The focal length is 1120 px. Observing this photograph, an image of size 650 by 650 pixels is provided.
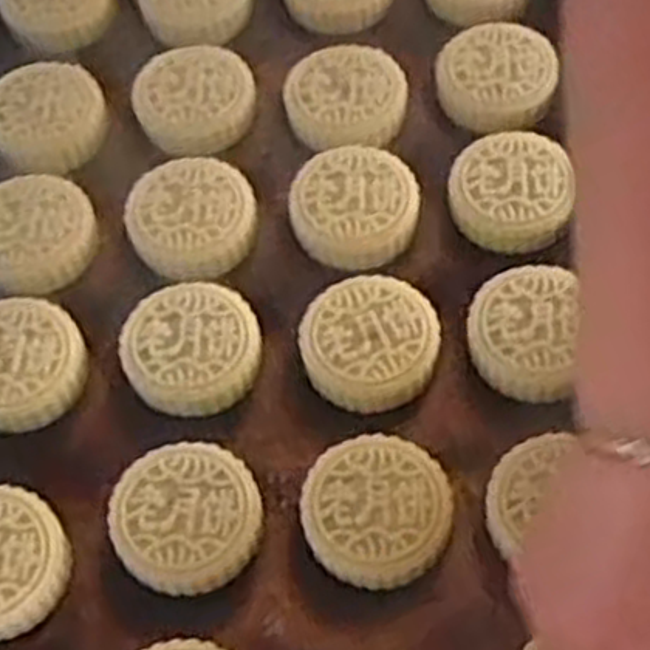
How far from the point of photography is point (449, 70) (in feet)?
2.206

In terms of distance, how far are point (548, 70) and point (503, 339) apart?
18.3 centimetres

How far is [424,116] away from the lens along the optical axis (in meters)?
0.690

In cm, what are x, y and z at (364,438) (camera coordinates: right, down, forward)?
(2.0, 5.6, 55.0)

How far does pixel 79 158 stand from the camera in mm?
677

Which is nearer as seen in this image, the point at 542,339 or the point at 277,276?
the point at 542,339

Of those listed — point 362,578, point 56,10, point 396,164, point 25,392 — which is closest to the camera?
point 362,578

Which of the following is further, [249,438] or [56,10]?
[56,10]

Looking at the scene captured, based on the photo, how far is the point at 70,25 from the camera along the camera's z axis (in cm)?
72.0

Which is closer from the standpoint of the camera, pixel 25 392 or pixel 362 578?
pixel 362 578

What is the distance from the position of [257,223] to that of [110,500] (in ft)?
0.595

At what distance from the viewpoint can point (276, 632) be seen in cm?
52.9

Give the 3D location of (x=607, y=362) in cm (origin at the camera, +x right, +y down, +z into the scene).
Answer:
(9.6, 1.3, 37.8)

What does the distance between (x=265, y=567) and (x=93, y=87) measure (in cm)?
31.7

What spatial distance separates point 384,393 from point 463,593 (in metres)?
0.108

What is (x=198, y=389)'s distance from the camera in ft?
1.886

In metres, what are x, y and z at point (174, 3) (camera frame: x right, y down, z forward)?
(-0.096, -0.204, 0.715)

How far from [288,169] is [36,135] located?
15.0 cm

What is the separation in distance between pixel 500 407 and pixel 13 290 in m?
0.277

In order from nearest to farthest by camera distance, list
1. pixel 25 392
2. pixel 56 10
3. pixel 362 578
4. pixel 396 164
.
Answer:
pixel 362 578 → pixel 25 392 → pixel 396 164 → pixel 56 10

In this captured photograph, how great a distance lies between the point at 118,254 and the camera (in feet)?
2.134

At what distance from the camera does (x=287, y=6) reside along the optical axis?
0.736m

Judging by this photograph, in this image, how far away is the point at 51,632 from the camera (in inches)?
21.26
